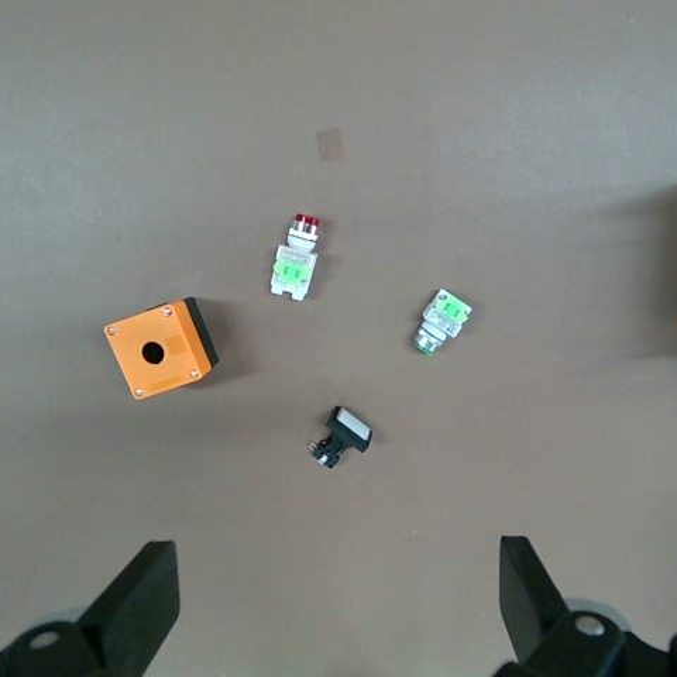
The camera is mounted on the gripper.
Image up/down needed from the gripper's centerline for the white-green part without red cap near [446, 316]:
Up
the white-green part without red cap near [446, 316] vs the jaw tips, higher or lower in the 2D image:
Higher
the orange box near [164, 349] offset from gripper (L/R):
Left 19.2 centimetres
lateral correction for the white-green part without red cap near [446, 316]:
Right
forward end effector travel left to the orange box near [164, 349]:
35.7 centimetres
